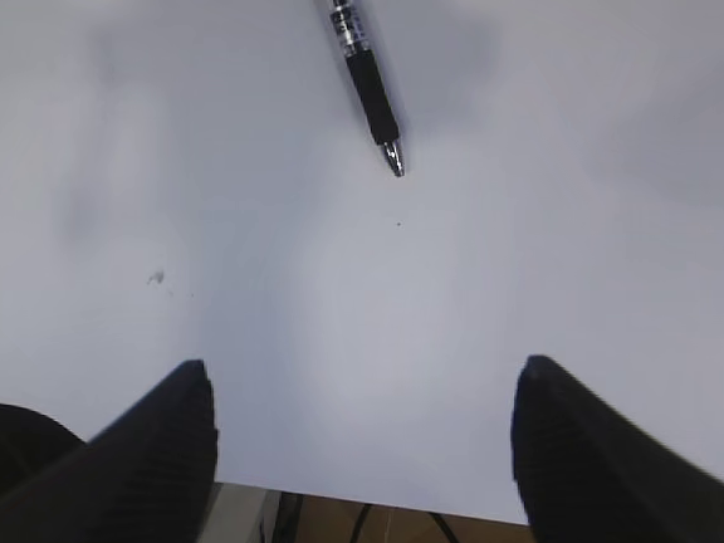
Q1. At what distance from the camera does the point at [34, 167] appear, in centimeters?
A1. 26.9 cm from the camera.

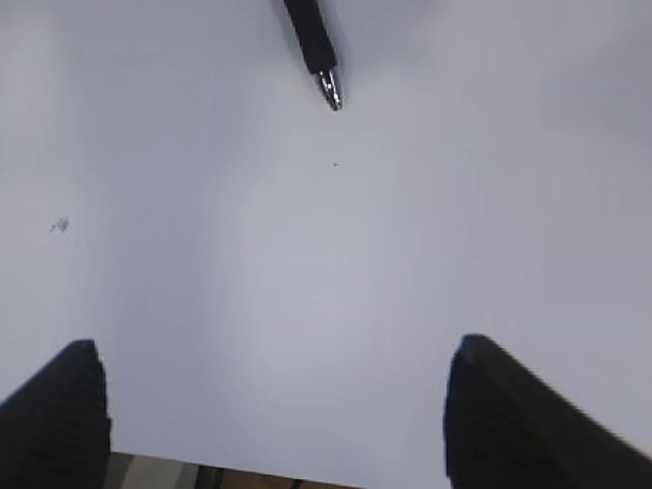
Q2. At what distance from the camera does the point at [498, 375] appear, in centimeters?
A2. 10.3 cm from the camera.

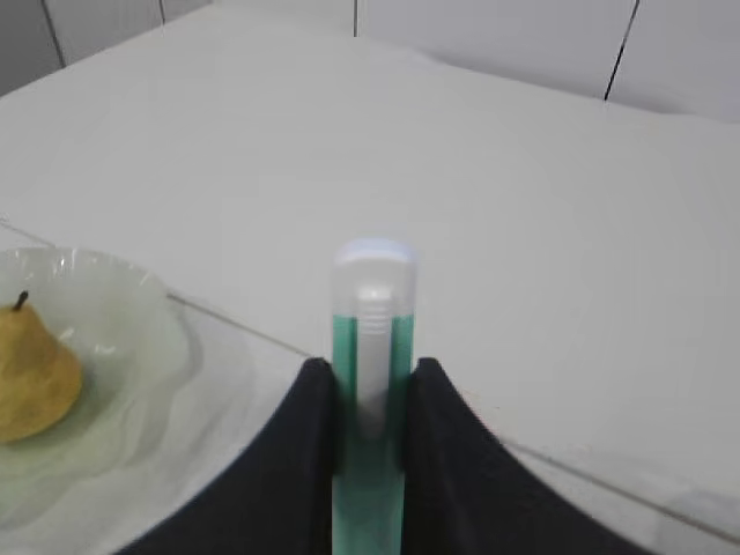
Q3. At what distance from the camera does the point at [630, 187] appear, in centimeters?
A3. 63.7 cm from the camera.

